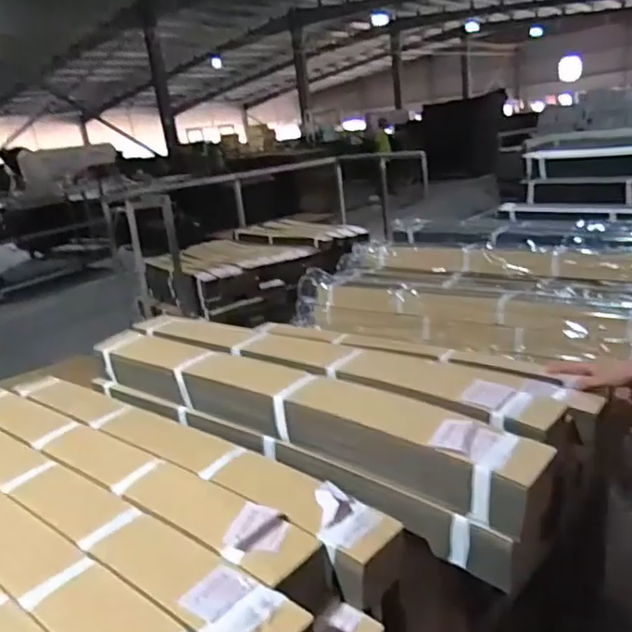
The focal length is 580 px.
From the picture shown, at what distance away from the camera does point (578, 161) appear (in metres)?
2.507

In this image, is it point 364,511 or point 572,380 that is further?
point 572,380

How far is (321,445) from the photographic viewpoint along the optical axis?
926 mm

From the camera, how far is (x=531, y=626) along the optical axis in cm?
154.9

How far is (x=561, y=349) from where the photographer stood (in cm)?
141.8

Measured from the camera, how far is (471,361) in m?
1.352

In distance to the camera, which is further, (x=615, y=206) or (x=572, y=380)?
(x=615, y=206)

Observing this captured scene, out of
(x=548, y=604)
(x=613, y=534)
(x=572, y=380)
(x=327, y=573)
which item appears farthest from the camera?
(x=613, y=534)

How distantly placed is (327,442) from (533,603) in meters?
1.009

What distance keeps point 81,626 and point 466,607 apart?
2.363 ft

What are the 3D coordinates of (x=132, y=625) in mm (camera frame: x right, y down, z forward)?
(-198, 335, 628)

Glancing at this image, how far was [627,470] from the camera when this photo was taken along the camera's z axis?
175.9 centimetres

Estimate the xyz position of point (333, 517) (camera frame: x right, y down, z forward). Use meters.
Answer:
(0.023, 0.266, 0.766)

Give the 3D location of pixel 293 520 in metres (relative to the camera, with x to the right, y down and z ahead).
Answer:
(-0.030, 0.271, 0.771)

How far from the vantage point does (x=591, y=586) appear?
1.484 m

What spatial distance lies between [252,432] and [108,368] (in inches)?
15.10

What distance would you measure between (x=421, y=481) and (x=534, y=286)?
845 mm

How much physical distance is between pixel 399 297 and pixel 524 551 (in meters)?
0.737

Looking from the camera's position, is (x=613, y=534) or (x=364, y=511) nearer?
(x=364, y=511)

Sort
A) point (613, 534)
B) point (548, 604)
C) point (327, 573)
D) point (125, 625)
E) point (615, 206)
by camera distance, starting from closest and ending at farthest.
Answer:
1. point (125, 625)
2. point (327, 573)
3. point (548, 604)
4. point (613, 534)
5. point (615, 206)

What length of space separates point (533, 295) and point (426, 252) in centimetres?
49.5

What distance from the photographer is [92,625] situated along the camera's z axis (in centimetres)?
62.9

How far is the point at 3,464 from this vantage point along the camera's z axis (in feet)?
3.537
